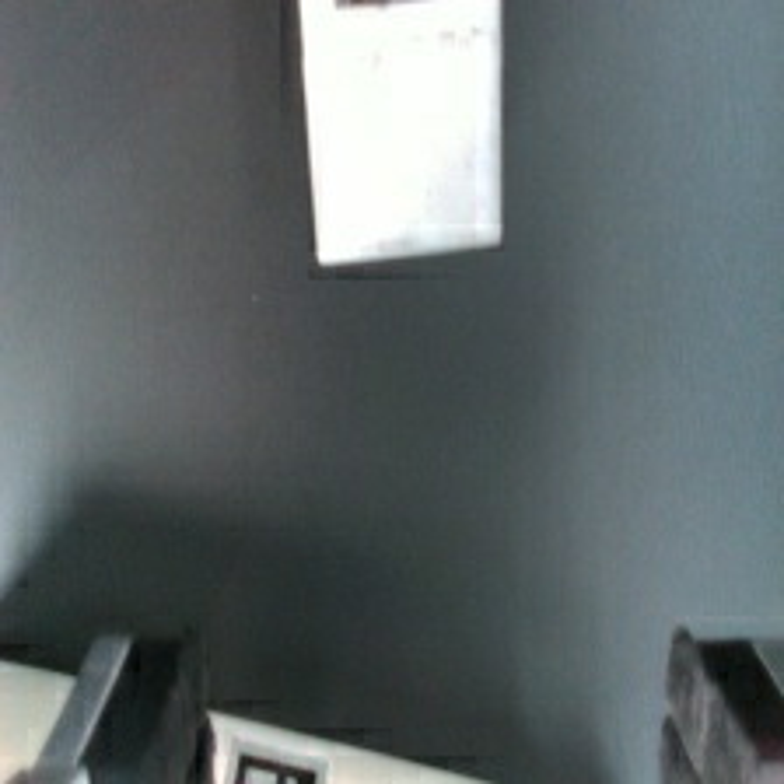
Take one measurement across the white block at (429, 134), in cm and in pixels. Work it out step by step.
Real size ≈ 3.1 cm
Opposite edges: (306, 134), (502, 134)
Size in pixels = 502 - 306 = 196 px
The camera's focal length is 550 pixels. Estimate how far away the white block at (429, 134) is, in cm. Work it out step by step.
Distance = focal length × real size / size in pixels = 550 × 3.1 / 196 = 8.7 cm
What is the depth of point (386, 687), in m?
0.145
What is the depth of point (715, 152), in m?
0.119
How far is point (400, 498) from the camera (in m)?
0.134
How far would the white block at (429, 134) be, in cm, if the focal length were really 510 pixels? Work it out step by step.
Distance = focal length × real size / size in pixels = 510 × 3.1 / 196 = 8.1 cm
